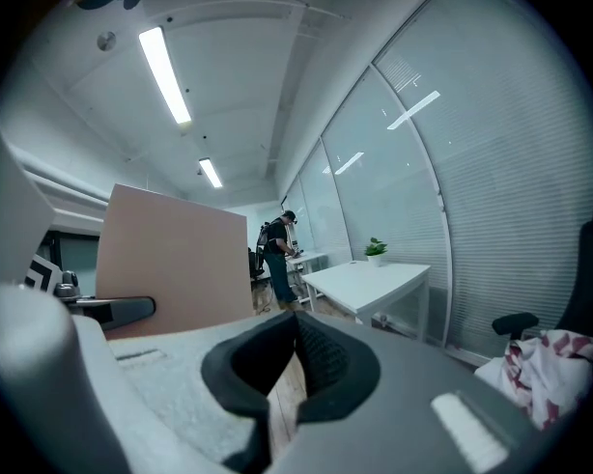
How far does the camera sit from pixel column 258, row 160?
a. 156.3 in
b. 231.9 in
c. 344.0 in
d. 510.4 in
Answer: a
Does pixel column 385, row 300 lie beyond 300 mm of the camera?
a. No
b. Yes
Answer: b
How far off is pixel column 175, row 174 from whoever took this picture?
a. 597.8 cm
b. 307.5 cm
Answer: b
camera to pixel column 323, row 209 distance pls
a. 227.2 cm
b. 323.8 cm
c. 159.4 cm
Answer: a
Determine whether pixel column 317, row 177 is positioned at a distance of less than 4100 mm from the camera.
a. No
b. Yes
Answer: b
